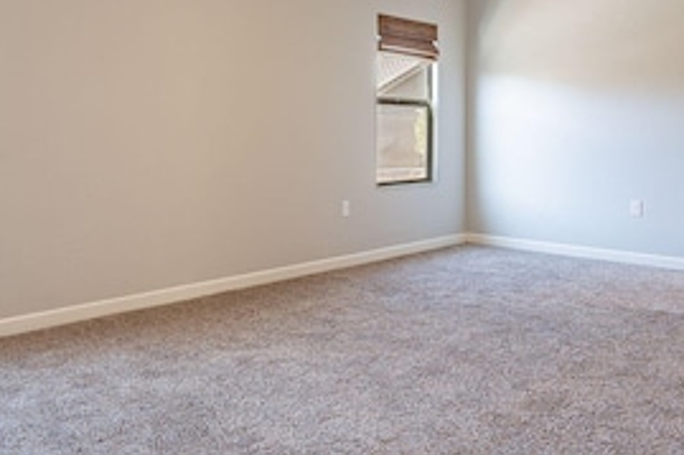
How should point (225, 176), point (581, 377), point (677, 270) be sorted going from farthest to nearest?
point (677, 270)
point (225, 176)
point (581, 377)

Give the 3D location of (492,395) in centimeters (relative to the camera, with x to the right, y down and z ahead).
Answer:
(62, 67, 318)

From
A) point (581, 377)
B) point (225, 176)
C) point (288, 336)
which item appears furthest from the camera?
point (225, 176)

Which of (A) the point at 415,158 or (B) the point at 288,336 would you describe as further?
(A) the point at 415,158

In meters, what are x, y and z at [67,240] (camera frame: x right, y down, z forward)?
(-1.57, 0.05, 4.20)

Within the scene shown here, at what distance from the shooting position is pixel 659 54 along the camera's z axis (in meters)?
5.79

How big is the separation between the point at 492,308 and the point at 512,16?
3.21 m

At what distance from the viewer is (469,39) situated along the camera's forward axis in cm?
690

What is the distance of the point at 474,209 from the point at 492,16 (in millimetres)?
1849

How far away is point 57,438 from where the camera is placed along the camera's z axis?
2726 millimetres

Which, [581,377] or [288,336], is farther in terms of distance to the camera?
[288,336]

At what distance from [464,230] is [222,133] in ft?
10.2

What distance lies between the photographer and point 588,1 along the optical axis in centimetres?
612

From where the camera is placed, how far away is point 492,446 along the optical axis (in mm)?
2684

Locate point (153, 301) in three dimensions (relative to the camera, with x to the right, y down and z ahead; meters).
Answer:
(-1.17, 0.43, 4.63)

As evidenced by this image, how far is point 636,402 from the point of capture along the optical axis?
3.11 m

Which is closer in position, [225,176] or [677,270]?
[225,176]

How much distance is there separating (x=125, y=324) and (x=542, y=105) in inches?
162

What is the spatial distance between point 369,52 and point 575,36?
1828 mm

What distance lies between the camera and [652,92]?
5.87m

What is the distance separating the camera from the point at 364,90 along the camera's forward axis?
5.94 m

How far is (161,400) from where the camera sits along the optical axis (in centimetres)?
310

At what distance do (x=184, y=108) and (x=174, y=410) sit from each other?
2247mm
